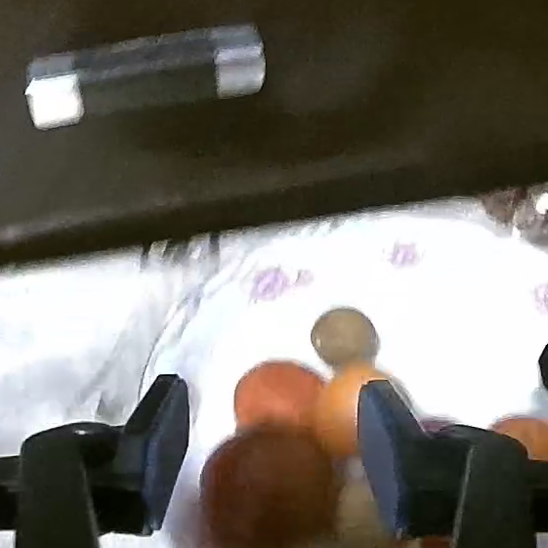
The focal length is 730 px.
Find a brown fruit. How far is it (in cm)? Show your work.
Position in the image: (270, 484)
Opposite edges: (200, 497), (337, 480)
Apparent size = sqrt((337 - 200)^2 + (497 - 480)^2) = 138 px
Physical size ≈ 4.0 cm
Distance = focal length * physical size / apparent size = 730 * 4.0 / 138 = 21.2 cm
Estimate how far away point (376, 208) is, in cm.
35.5
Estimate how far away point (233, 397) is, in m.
0.243
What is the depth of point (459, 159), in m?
0.348
